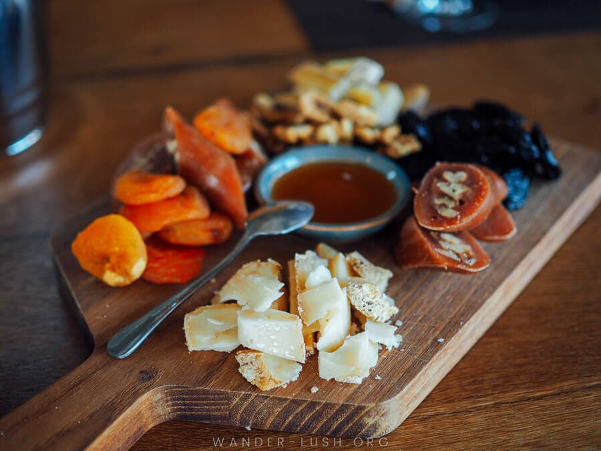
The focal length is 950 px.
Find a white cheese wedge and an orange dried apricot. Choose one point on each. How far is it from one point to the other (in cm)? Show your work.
White cheese wedge: pixel (253, 286), depth: about 45.8 cm
Orange dried apricot: pixel (167, 210), depth: about 49.4 cm
Gap in the image plane: about 5.9 cm
Depth gap = 49.4 - 45.8 = 3.6 cm
Total distance = sqrt(gap in the image plane^2 + depth gap^2) = sqrt(5.9^2 + 3.6^2) = 6.9 cm
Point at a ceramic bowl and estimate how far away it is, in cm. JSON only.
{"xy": [341, 157], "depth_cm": 56.0}
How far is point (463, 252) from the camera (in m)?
0.488
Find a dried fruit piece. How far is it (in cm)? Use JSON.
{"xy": [208, 168], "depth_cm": 51.4}
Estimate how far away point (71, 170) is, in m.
0.612
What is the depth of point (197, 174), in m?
0.515
